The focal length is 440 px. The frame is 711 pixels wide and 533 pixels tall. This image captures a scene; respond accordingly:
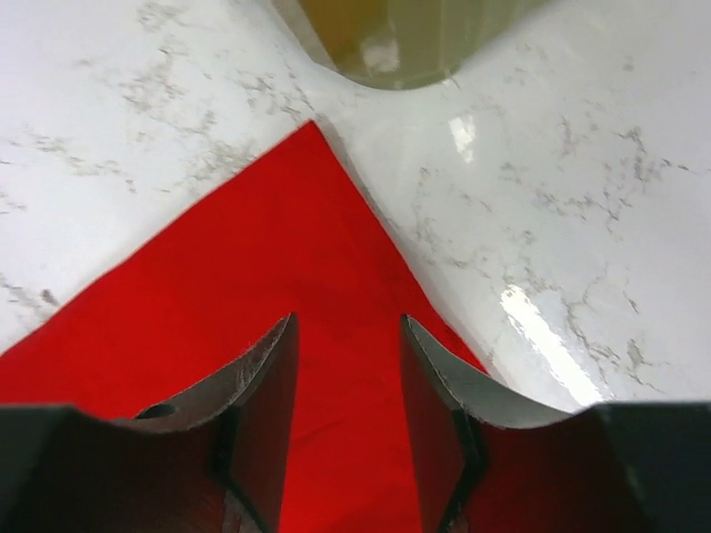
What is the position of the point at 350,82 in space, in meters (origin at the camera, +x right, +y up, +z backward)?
(-0.002, 0.097, -0.226)

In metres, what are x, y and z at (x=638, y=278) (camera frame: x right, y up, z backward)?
(0.127, -0.005, -0.192)

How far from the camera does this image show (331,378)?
224 mm

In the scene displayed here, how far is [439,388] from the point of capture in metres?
0.087

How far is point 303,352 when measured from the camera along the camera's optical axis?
22.8 centimetres

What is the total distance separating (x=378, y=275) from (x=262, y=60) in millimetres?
136

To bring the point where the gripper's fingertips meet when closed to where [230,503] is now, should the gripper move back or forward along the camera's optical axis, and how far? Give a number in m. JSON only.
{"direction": "back", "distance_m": 0.082}

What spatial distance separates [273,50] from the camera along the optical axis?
9.35 inches

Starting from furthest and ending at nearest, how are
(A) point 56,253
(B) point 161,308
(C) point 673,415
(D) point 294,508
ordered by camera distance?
1. (A) point 56,253
2. (B) point 161,308
3. (D) point 294,508
4. (C) point 673,415

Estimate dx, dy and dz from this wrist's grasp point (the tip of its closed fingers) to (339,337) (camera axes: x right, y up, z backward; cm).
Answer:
(-0.5, -1.5, -7.5)

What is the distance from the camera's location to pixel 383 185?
221mm

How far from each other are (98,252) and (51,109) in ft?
0.328

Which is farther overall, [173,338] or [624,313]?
[173,338]

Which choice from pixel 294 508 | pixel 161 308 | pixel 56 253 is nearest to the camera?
pixel 294 508

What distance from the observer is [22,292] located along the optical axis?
281 mm

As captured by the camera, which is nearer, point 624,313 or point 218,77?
point 624,313

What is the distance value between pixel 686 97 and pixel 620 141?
31 millimetres

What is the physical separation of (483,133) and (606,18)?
2.87 inches

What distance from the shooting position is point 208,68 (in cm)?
24.8

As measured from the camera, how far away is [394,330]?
0.716ft

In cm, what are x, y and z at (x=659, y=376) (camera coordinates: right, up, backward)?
(13.5, -4.8, -19.0)

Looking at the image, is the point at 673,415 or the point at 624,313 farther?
the point at 624,313

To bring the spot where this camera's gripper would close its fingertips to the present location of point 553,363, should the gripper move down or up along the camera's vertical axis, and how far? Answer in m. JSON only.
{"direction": "down", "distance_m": 0.024}

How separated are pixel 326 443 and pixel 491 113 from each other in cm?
18.5

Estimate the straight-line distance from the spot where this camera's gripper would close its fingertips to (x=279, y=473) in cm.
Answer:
5.3

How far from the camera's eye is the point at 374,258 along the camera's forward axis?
221 mm

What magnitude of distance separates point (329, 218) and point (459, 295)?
7.7 cm
